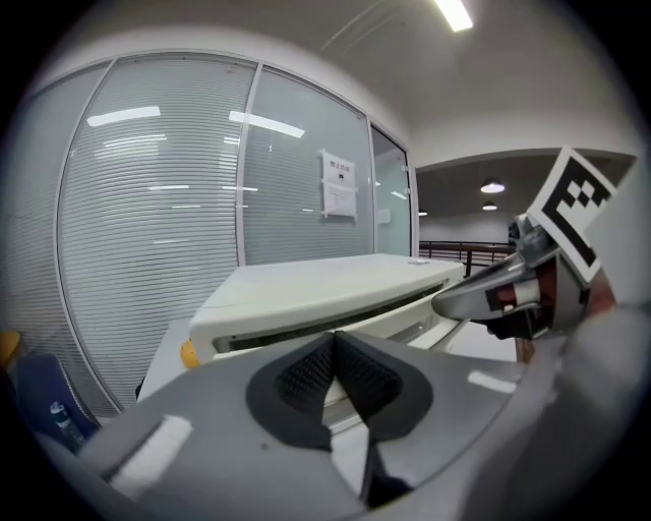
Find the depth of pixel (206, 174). It's 0.570 m away.
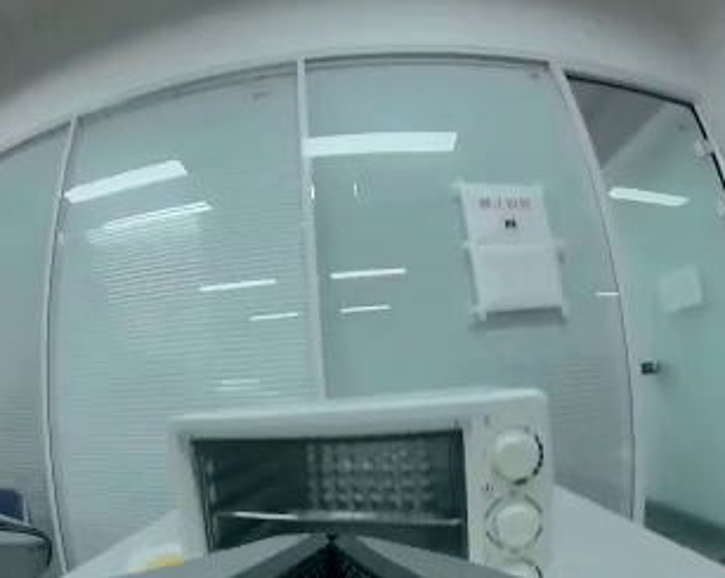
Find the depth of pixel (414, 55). It's 1.409 m away.
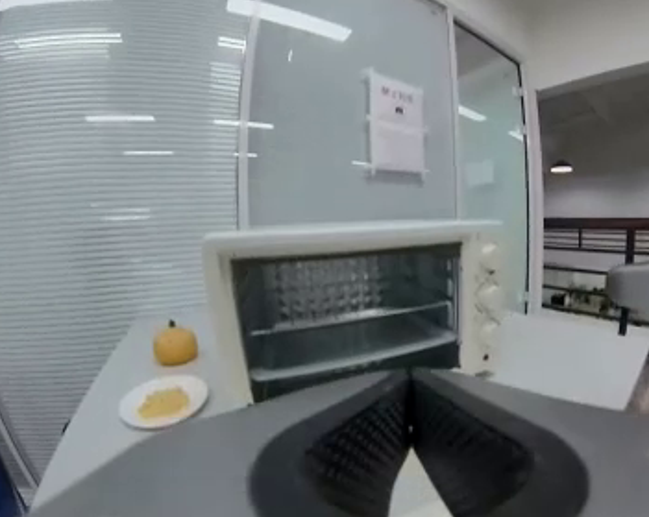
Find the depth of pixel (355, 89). It's 1.083 m away.
